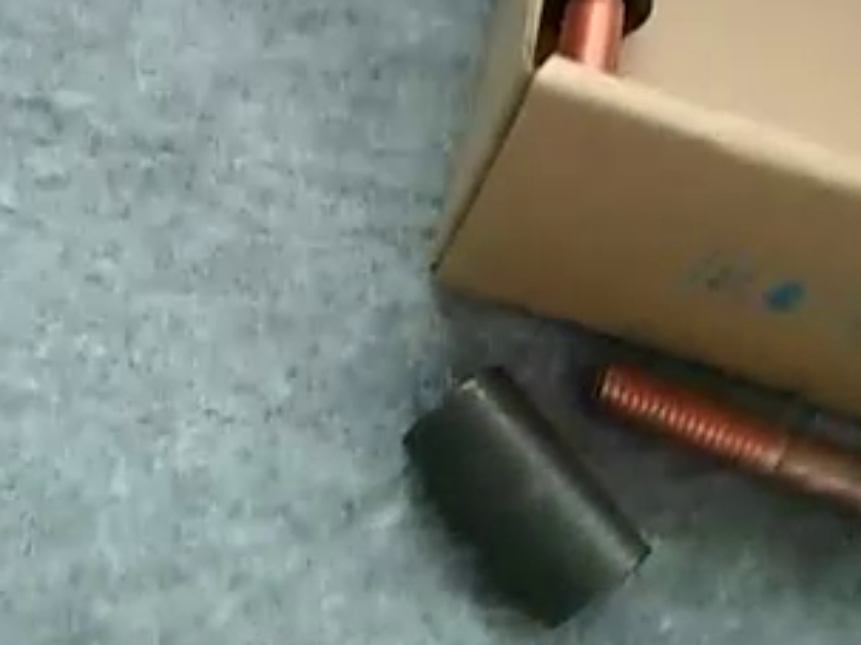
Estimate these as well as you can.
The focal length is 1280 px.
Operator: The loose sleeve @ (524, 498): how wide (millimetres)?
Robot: Roughly 20 mm.
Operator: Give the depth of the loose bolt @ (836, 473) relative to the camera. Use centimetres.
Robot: About 19 cm.
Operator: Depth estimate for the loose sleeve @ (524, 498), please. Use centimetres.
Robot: The camera is 17 cm from the loose sleeve @ (524, 498).
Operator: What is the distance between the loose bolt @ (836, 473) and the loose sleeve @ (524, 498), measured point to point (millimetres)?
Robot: Close to 51 mm.
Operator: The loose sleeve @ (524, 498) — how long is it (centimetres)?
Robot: Best guess, 3 cm.
